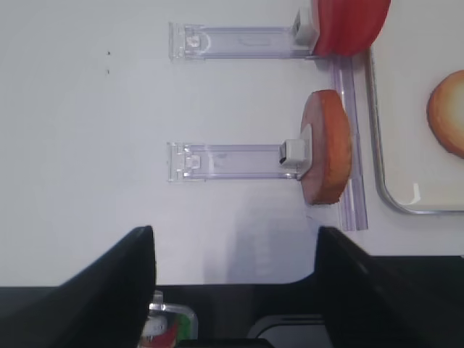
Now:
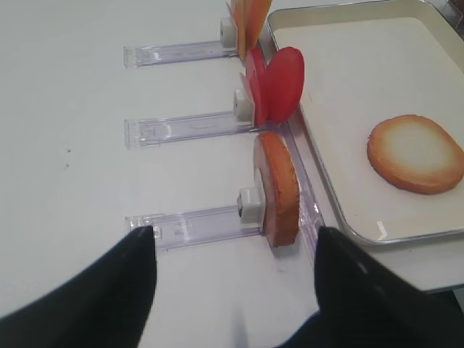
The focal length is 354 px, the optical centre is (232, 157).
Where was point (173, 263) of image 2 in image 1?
[210, 194]
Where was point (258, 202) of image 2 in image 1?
[303, 157]
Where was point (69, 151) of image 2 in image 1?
[109, 53]
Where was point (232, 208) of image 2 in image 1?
[273, 147]
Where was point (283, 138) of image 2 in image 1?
[340, 72]
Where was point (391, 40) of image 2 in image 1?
out of view
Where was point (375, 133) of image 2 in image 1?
[445, 84]
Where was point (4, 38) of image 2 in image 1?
out of view
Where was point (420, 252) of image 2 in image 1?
[447, 220]
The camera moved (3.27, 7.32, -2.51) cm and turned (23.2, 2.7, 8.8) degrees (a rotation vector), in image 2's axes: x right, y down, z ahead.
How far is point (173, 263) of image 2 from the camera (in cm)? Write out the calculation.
In image 1: (210, 194)
Lens distortion: small
Without the rotation = (210, 194) rotated by (-23.2, -2.7, -8.8) degrees = (208, 360)
Shift in y = 360 - 263 = 97 px
Pixels from centre = 360 - 157 = 203 px
Depth = (focal length * move down - pixels from centre * move ahead) / shift = (354 * 7.32 - 203 * (-2.51)) / 97 = (2591.28 - (-509.53)) / 97 = 3100.81 / 97 = 32.0 cm
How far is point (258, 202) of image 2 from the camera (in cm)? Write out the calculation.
In image 1: (303, 157)
Lens distortion: small
Without the rotation = (303, 157) rotated by (-23.2, -2.7, -8.8) degrees = (301, 296)
Shift in y = 296 - 202 = 94 px
Pixels from centre = 296 - 157 = 139 px
Depth = (focal length * move down - pixels from centre * move ahead) / shift = (354 * 7.32 - 139 * (-2.51)) / 94 = (2591.28 - (-348.89)) / 94 = 2940.17 / 94 = 31.3 cm
